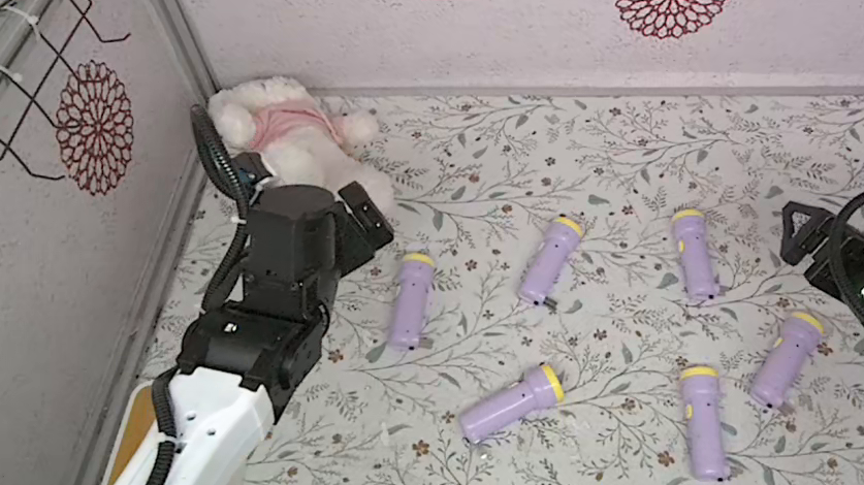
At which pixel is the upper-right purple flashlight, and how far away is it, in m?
(690, 228), 1.026 m
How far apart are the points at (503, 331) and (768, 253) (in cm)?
37.6
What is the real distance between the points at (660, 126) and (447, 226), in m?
0.369
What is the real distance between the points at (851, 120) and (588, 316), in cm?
54.6
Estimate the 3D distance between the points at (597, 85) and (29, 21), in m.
0.781
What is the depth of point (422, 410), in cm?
90.5
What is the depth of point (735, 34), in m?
1.203
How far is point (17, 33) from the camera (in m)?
0.776
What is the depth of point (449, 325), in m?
0.980
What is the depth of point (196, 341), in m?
0.547
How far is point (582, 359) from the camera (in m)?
0.948
